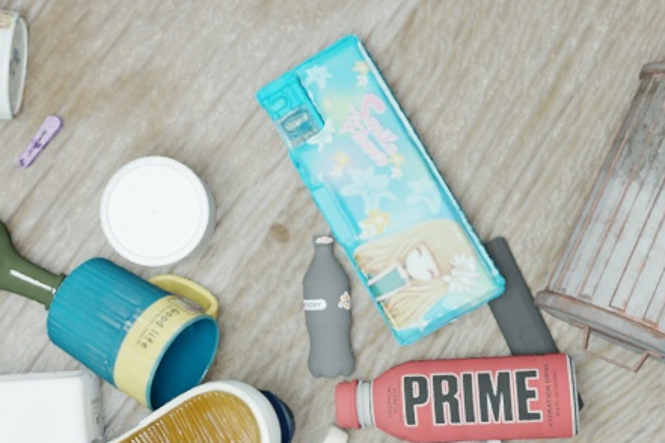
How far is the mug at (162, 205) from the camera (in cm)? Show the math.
Edge pixels: (98, 212), (213, 212)
True size ≈ 8.7 cm
Size in pixels = 213 − 98 = 115 px
Focal length ≈ 1380 px
Depth = focal length × true size ÷ size in pixels = 1380 × 8.7 ÷ 115 = 104.4 cm
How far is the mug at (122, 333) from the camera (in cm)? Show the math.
Edge pixels: (59, 286), (205, 375)
True size ≈ 13.0 cm
Size in pixels = √((205 − 59)² + (375 − 286)²) = 171 px
Depth = focal length × true size ÷ size in pixels = 1380 × 13.0 ÷ 171 = 104.9 cm
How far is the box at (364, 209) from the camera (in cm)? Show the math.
Edge pixels: (301, 62), (454, 319)
True size ≈ 22.9 cm
Size in pixels = √((454 − 301)² + (319 − 62)²) = 299 px
Depth = focal length × true size ÷ size in pixels = 1380 × 22.9 ÷ 299 = 105.7 cm
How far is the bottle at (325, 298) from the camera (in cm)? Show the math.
Edge pixels: (323, 235), (331, 378)
True size ≈ 11.0 cm
Size in pixels = √((331 − 323)² + (378 − 235)²) = 143 px
Depth = focal length × true size ÷ size in pixels = 1380 × 11.0 ÷ 143 = 106.2 cm
